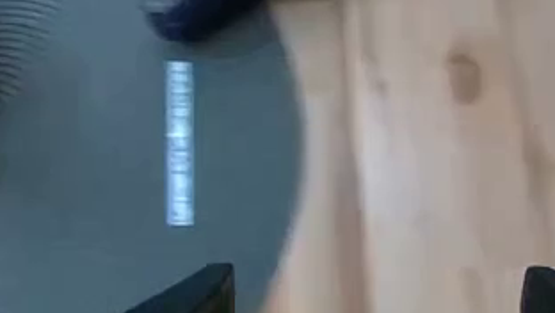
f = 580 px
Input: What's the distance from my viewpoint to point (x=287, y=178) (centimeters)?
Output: 31.4
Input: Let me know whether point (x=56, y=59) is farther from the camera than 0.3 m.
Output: yes
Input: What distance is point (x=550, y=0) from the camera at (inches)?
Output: 12.8
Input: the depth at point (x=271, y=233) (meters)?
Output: 0.306
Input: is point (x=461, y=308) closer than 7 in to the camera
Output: no
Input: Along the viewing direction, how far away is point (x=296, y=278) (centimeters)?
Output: 29.7
